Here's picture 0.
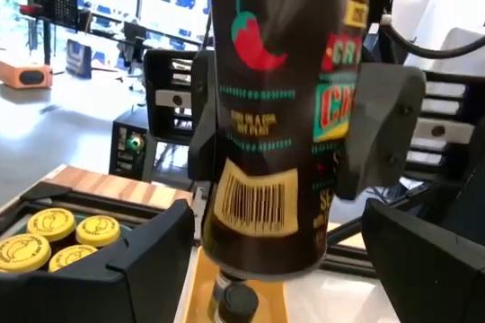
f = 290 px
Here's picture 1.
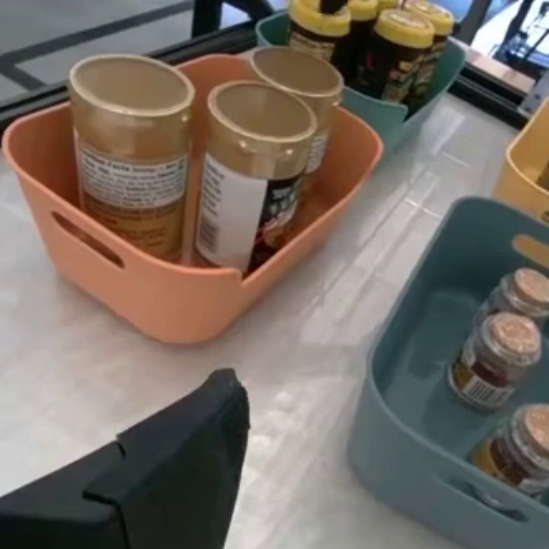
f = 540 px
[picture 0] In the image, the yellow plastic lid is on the left.
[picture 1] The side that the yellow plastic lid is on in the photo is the right.
